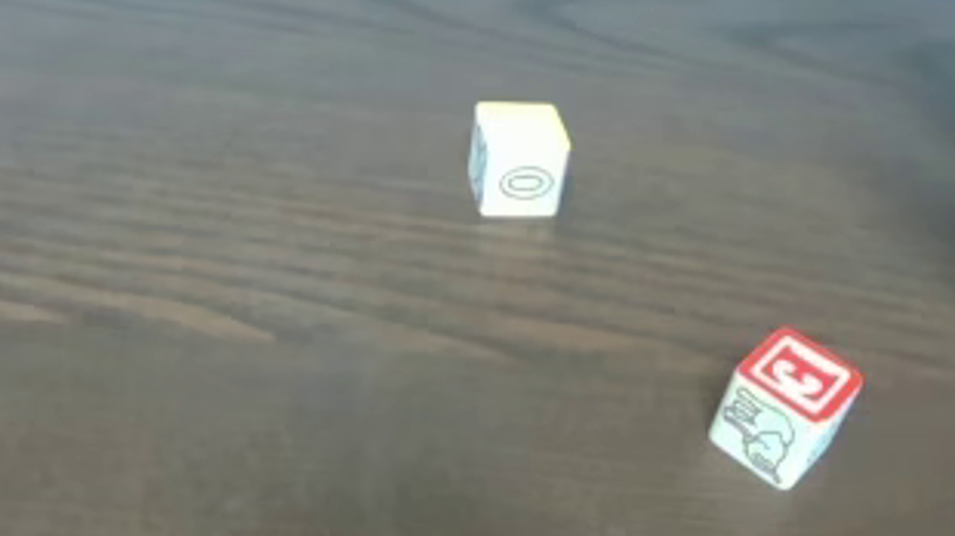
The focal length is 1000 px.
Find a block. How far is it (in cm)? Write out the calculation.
Location: (790, 395)
Endpoints: (744, 463), (821, 348)
Span in pixels = √((821 − 744)² + (463 − 348)²) = 138 px
Real span ≈ 4.1 cm
Distance from the camera = focal length × real span ÷ span in pixels = 1000 × 4.1 ÷ 138 = 29.7 cm
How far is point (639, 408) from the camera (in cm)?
31.6
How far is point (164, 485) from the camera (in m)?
0.269
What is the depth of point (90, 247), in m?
0.329
